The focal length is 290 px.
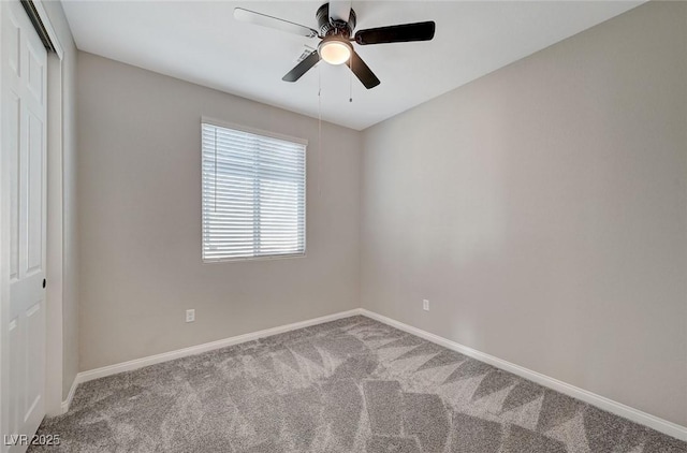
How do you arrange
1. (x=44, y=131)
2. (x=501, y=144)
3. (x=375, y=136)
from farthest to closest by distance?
(x=375, y=136) > (x=501, y=144) > (x=44, y=131)

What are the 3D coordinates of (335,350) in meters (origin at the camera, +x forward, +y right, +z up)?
(2.92, -0.08, -1.26)

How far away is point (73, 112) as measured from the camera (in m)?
2.16

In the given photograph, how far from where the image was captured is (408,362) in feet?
8.81

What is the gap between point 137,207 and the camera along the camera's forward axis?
253 centimetres

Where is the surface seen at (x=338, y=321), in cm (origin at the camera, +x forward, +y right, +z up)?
(381, -6, -126)

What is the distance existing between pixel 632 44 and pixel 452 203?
65.3 inches

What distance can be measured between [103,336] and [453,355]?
3.13m

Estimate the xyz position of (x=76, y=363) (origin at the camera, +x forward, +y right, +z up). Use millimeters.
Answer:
(2248, -2090, -1072)

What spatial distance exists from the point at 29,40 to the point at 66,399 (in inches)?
87.4

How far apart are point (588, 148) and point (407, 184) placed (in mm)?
1731

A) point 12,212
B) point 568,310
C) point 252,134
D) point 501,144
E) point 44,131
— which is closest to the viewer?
point 12,212

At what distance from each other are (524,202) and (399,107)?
5.83 feet

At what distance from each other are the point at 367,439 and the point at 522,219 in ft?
6.74

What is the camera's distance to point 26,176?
1.52 m

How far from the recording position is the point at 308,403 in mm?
2055

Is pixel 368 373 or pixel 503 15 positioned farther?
pixel 368 373

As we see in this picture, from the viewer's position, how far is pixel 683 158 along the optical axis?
171cm

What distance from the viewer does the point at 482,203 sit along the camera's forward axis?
8.99 ft

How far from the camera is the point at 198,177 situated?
2828mm

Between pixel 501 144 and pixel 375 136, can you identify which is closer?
pixel 501 144

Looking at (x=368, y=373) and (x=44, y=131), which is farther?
(x=368, y=373)

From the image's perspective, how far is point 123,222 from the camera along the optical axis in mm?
2467
